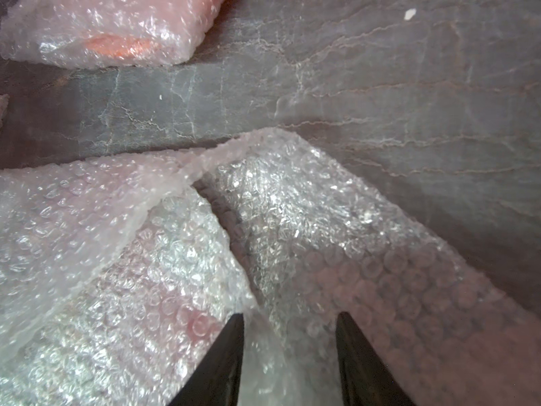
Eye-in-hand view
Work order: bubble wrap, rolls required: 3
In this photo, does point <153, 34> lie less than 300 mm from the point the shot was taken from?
Yes
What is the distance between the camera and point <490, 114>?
107 mm
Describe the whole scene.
Sheets of clear bubble wrap lie partly folded on a grey surface with pale, crack-like veins, with hints of pink and red showing through the plastic. Another bubble-wrapped bundle with something orange inside sits at the upper left. Two dark gripper fingers reach in from the bottom edge.
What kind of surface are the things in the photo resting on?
A grey, stone-like surface with pale veins
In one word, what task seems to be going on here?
Packing
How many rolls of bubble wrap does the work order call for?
3 rolls
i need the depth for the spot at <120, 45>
155 mm
